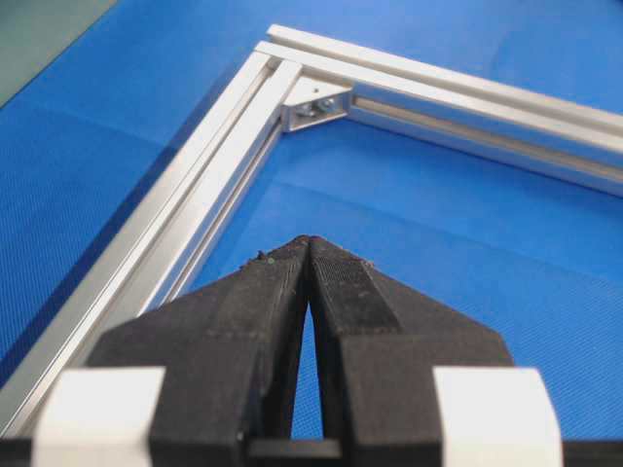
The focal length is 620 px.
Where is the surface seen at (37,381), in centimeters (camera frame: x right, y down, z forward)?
(-9.3, 5.4, 21.9)

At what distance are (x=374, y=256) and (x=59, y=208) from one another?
152 mm

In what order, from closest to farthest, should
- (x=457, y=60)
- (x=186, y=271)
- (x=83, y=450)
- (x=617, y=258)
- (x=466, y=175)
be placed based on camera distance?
(x=83, y=450), (x=186, y=271), (x=617, y=258), (x=466, y=175), (x=457, y=60)

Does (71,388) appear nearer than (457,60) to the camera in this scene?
Yes

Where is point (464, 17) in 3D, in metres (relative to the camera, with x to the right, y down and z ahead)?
(0.113, -0.146, 0.426)

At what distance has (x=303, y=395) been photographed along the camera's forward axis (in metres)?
0.240

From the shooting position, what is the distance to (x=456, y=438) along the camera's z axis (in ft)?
0.199

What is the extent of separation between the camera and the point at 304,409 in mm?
237

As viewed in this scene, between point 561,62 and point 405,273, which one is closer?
point 405,273

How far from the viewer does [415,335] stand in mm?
76

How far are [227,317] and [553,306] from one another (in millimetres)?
229

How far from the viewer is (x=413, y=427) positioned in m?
0.062

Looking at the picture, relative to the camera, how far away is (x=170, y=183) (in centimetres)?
28.4

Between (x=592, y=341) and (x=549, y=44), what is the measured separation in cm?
22.9

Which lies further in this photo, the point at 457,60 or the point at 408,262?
the point at 457,60

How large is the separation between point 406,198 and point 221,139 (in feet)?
0.321

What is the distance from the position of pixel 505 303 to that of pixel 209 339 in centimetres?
22.7

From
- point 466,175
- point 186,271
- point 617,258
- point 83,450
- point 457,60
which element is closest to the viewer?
point 83,450

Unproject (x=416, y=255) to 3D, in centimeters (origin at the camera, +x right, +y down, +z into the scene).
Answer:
(5.4, 1.2, 29.0)

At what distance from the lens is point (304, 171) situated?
32.1 cm

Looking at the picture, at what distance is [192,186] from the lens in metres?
0.293

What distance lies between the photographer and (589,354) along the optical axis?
26.2cm
